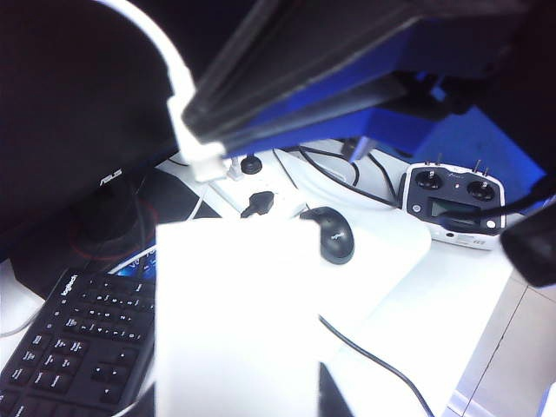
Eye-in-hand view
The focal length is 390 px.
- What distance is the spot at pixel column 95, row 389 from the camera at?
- Around 401 mm.
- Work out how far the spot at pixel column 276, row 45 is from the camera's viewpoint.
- Around 99 mm.
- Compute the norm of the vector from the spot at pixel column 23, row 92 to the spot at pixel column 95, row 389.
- Around 292 mm.
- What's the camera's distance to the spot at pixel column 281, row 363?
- Around 92 mm.
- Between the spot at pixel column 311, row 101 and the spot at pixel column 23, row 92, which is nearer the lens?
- The spot at pixel column 311, row 101.
